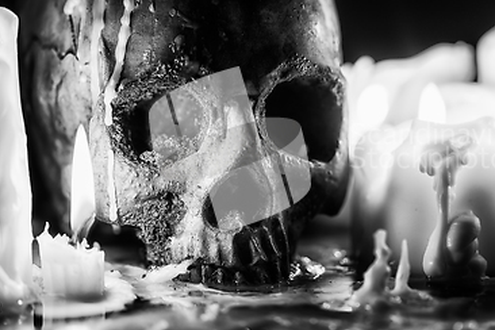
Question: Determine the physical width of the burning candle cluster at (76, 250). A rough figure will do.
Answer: About 26 mm.

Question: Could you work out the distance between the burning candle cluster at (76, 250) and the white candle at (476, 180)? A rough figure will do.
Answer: About 178 mm.

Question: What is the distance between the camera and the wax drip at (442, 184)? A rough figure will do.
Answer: About 634 mm.

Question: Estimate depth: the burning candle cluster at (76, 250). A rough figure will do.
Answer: About 597 mm.

